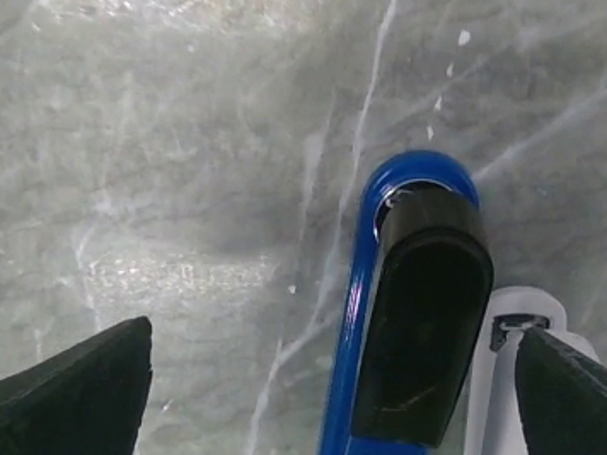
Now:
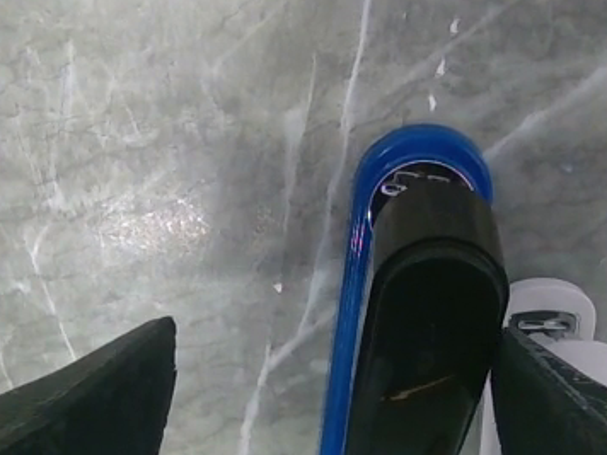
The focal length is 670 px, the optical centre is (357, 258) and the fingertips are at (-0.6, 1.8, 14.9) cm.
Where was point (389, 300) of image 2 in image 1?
[395, 279]
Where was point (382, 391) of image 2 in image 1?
[388, 358]
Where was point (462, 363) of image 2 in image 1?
[456, 335]
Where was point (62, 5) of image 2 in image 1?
[125, 41]
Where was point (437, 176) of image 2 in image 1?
[434, 187]
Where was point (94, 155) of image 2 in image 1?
[140, 167]
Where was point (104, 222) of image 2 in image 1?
[144, 226]
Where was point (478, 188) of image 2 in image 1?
[467, 203]
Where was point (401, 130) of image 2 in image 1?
[403, 154]
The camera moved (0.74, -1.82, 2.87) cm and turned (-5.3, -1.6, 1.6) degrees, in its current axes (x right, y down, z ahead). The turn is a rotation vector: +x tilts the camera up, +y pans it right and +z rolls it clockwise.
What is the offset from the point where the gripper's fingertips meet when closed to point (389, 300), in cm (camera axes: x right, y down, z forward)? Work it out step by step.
In image 1: (395, 279)
Lens distortion: small
With the camera's turn undone = (395, 279) rotated by (5.3, 1.6, -1.6) degrees = (414, 216)
Shift in y = 216 - 300 = -84 px
Pixels from centre = 216 - 258 = -42 px
Depth = (focal length * move down - pixels from centre * move ahead) / shift = (670 * (-1.82) - (-42) * 2.87) / (-84) = (-1219.4 - (-120.54)) / (-84) = -1098.86 / (-84) = 13.1 cm
Right of the camera = (x - centre x) * depth / focal length = (389 - 357) * 13.1 / 670 = 0.6 cm
Down from the camera = (y - centre y) * depth / focal length = (300 - 258) * 13.1 / 670 = 0.8 cm
From the fingertips = (right, down, depth) - fingertips = (0.6, 0.8, 13.1) - (-0.6, 1.8, 14.9) = (1.2, -1.0, -1.8) cm
Would closing now pinch that exact spot? no
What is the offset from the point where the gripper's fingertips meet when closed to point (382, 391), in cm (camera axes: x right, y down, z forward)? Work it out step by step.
In image 1: (388, 358)
Lens distortion: small
With the camera's turn undone = (388, 358) rotated by (5.3, 1.6, -1.6) degrees = (408, 294)
Shift in y = 294 - 391 = -97 px
Pixels from centre = 294 - 258 = 36 px
Depth = (focal length * move down - pixels from centre * move ahead) / shift = (670 * (-1.82) - 36 * 2.87) / (-97) = (-1219.4 - 103.32) / (-97) = -1322.72 / (-97) = 13.6 cm
Right of the camera = (x - centre x) * depth / focal length = (382 - 357) * 13.6 / 670 = 0.5 cm
Down from the camera = (y - centre y) * depth / focal length = (391 - 258) * 13.6 / 670 = 2.7 cm
From the fingertips = (right, down, depth) - fingertips = (0.5, 2.7, 13.6) - (-0.6, 1.8, 14.9) = (1.1, 0.9, -1.3) cm
Would closing now pinch that exact spot? yes
